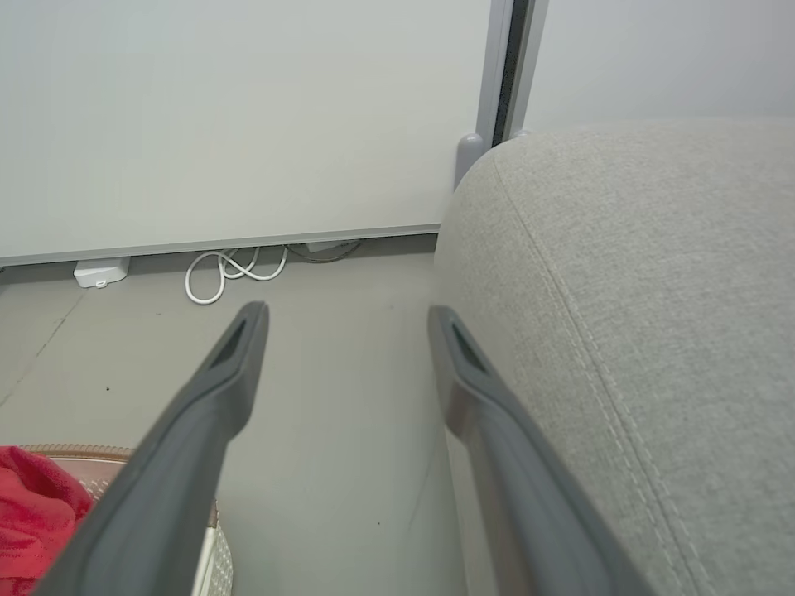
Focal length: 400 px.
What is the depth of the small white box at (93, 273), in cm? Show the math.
Actual span ≈ 10.1 cm
Edges: (74, 275), (127, 271)
Span in pixels = √((127 − 74)² + (275 − 271)²) = 53 px
Depth = focal length × actual span ÷ span in pixels = 400 × 10.1 ÷ 53 = 76.2 cm
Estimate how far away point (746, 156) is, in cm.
26.1
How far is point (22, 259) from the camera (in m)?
0.77
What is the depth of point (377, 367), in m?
0.60
